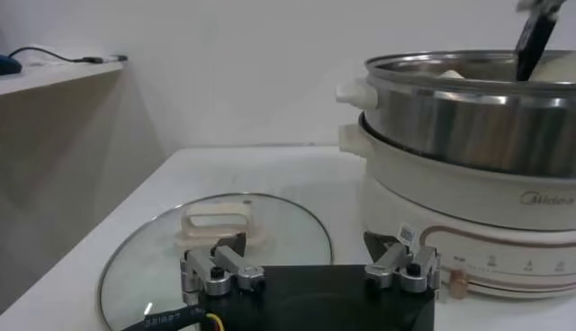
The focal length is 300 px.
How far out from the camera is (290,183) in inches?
21.70

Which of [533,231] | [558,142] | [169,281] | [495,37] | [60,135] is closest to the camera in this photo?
[558,142]

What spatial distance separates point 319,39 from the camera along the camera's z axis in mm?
612

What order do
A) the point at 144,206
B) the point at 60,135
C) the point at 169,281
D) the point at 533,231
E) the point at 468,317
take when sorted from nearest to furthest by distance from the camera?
the point at 533,231 → the point at 468,317 → the point at 169,281 → the point at 144,206 → the point at 60,135

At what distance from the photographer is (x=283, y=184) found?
0.548 m

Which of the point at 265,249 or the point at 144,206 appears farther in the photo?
the point at 144,206

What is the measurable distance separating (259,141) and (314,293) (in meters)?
0.594

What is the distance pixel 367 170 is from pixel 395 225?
81 mm

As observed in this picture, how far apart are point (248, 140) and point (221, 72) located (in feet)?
0.551

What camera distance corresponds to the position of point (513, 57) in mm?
421

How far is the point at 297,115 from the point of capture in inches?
27.04

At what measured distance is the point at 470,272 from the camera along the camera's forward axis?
0.953 ft

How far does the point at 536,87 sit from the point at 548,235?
0.449 ft

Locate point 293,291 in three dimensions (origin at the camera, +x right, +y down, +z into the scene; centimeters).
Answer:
(0.2, 6.2, 14.9)

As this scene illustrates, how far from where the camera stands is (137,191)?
1.806 feet

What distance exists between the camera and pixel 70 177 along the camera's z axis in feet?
2.569

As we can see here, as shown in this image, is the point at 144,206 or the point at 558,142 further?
the point at 144,206

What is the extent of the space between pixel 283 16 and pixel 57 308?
0.589 m

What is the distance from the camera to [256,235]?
14.59 inches

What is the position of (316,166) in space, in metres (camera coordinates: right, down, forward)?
(0.052, -0.003, 0.611)

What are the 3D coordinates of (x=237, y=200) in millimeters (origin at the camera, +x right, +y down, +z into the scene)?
(-89, 53, 493)

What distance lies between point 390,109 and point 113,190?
0.773 m

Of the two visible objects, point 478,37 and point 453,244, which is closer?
point 453,244
